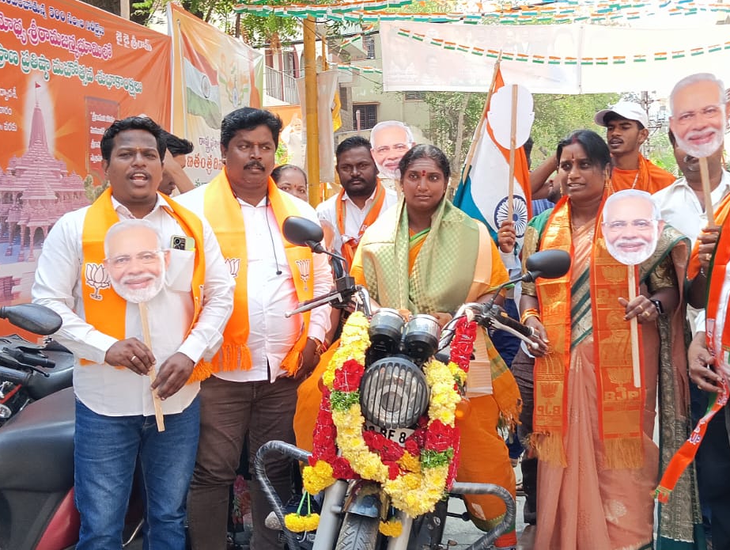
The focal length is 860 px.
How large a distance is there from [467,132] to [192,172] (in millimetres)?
26101

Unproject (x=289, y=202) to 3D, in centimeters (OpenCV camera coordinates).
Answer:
(-34, -33, 398)

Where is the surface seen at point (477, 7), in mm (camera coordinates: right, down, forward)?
(1243, -2951, 9371)

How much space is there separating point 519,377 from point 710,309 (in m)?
1.26

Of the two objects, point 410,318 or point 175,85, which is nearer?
point 410,318

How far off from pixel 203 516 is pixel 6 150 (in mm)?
3124

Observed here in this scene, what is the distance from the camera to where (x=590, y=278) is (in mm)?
3374

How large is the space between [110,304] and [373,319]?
959 mm

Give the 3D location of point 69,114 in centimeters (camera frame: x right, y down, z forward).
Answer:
(-208, -114, 625)

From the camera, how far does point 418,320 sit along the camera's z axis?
9.50 feet

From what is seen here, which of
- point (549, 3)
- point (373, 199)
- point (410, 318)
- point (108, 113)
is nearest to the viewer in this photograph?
point (410, 318)

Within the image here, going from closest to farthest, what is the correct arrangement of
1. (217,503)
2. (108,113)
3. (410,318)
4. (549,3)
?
(410,318), (217,503), (108,113), (549,3)

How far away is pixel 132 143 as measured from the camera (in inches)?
127

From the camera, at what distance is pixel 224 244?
370cm

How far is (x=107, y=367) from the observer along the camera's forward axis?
10.2ft

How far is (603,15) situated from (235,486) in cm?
659

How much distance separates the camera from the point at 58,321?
2.88m

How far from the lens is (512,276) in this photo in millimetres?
4329

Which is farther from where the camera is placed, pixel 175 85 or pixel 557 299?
pixel 175 85

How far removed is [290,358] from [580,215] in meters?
1.37

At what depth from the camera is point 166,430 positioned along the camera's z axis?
10.8 ft

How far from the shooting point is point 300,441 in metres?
3.59

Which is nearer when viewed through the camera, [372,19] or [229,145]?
[229,145]
